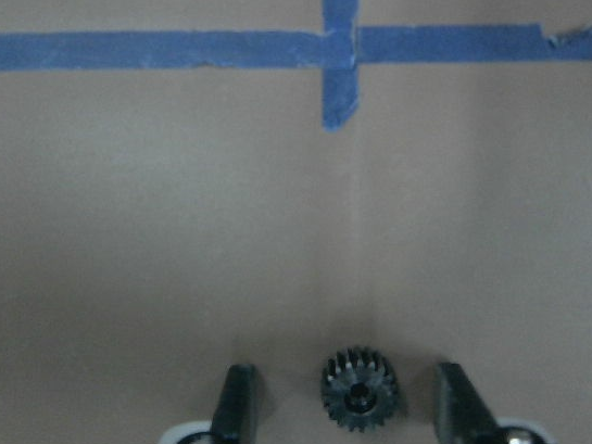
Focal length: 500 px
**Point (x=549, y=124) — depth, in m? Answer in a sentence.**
From the look of it, point (x=549, y=124) is 0.139 m from the camera.

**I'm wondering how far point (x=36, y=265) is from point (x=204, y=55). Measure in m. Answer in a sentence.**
The straight-line distance between point (x=204, y=55) and point (x=36, y=265) is 0.077 m.

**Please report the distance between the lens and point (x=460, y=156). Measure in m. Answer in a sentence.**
From where the picture was taken, point (x=460, y=156) is about 0.141 m away.

